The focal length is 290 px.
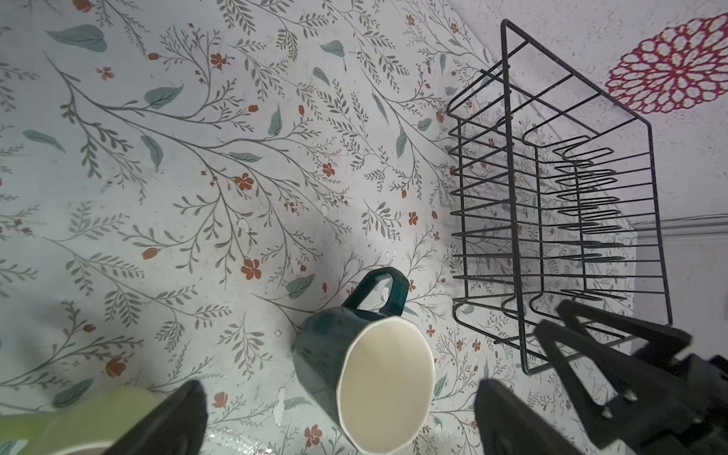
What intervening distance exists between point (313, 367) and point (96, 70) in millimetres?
268

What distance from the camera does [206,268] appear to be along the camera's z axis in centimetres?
23.8

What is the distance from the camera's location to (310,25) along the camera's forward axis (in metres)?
0.32

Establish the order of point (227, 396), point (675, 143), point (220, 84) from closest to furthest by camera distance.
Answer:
1. point (227, 396)
2. point (220, 84)
3. point (675, 143)

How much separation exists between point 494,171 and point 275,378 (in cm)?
42.6

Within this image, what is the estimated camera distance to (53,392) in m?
0.18

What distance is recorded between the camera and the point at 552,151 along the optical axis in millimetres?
596

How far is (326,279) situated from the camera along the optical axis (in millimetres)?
300

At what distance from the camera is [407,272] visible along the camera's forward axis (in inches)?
14.25

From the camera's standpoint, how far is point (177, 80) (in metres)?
0.24

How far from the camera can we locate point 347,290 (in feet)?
1.02

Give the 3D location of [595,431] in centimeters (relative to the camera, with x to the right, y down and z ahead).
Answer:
(16.0, 13.3, 21.0)

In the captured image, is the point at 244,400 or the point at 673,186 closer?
the point at 244,400

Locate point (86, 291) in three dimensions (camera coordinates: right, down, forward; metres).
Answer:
(-0.200, 0.043, 0.194)

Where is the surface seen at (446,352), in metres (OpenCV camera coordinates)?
(0.107, 0.155, 0.387)

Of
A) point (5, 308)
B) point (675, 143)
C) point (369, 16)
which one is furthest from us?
point (675, 143)

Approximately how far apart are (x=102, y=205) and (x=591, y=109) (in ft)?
2.55

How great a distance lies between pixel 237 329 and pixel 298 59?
0.858 ft

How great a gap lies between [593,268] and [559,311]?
47.9cm

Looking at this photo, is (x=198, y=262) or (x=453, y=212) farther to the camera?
(x=453, y=212)

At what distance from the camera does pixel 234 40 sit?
27.0 cm

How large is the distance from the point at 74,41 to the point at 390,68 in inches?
12.19

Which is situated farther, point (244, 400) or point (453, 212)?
point (453, 212)
